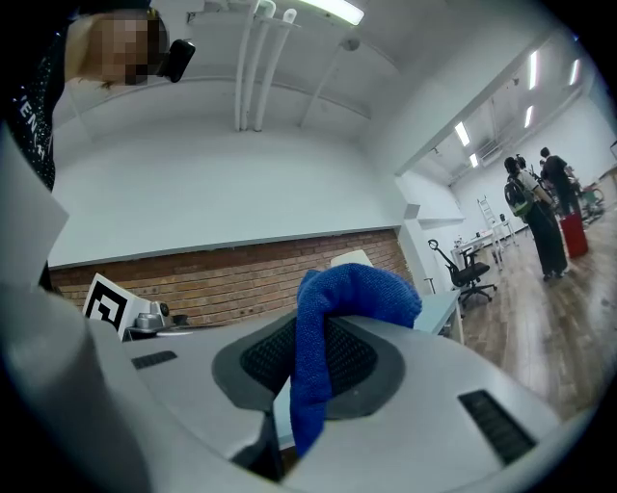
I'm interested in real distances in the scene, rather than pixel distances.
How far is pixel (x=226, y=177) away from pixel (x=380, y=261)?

5.7 feet

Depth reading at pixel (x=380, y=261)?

5.1 feet

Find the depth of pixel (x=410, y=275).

5.5 feet

